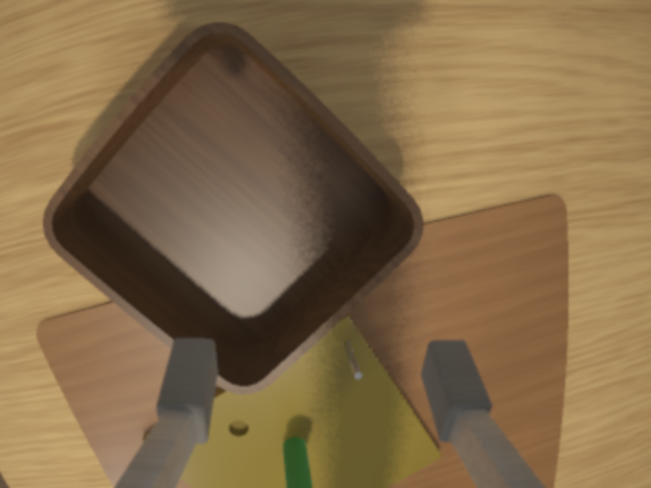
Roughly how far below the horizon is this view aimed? about 72 deg
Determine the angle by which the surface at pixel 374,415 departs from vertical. about 90 deg
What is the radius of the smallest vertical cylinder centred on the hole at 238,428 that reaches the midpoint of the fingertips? about 15.2 centimeters
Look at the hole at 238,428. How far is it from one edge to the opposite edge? about 1.4 centimeters
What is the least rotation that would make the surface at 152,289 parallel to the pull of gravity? about 0 deg
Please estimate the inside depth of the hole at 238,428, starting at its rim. about 0.6 centimeters
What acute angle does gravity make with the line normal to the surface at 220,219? about 0 deg
